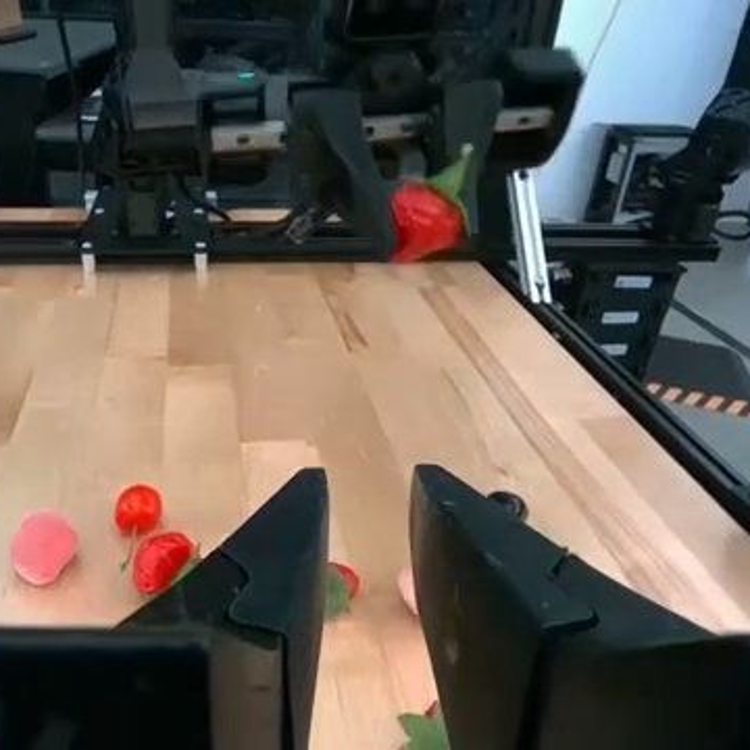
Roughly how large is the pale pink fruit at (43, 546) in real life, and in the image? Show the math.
True size ~ 3.4 cm
Edge pixels: (43, 511), (43, 584)
Size in the image = 584 - 511 = 73 px
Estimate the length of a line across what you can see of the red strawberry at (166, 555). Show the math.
True size ~ 3.0 cm
Edge pixels: (134, 581), (188, 538)
Size in the image = sqrt((188 - 134)**2 + (581 - 538)**2) = 69 px
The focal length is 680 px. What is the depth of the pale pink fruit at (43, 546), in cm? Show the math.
Distance from the camera = focal length * true size / size in the image = 680 * 3.4 / 73 = 31.7 cm
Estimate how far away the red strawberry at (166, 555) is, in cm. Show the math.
Distance from the camera = focal length * true size / size in the image = 680 * 3.0 / 69 = 29.6 cm
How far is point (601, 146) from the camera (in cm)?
332.3
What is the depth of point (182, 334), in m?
0.55
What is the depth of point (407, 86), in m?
0.33
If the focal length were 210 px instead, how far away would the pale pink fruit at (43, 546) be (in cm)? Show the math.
Distance from the camera = focal length * true size / size in the image = 210 * 3.4 / 73 = 9.8 cm
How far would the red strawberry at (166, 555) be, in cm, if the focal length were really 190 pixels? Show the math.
Distance from the camera = focal length * true size / size in the image = 190 * 3.0 / 69 = 8.3 cm
